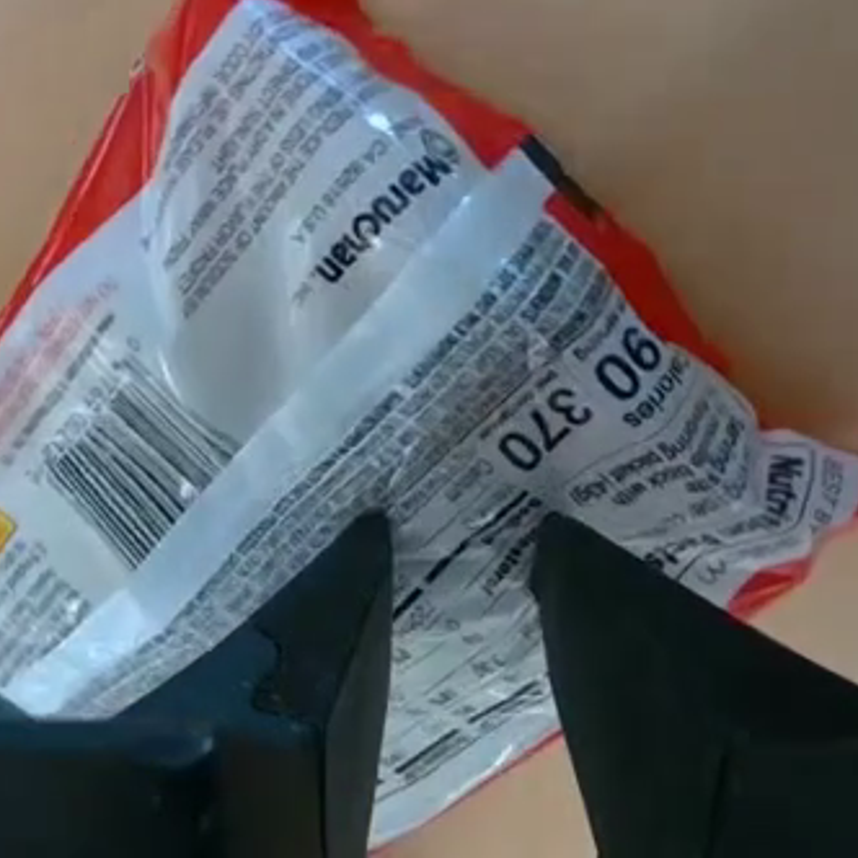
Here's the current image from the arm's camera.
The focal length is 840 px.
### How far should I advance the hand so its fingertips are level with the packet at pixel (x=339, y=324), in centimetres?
0.5 cm.

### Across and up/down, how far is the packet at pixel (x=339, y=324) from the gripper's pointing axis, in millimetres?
16 mm to the left, 29 mm up.

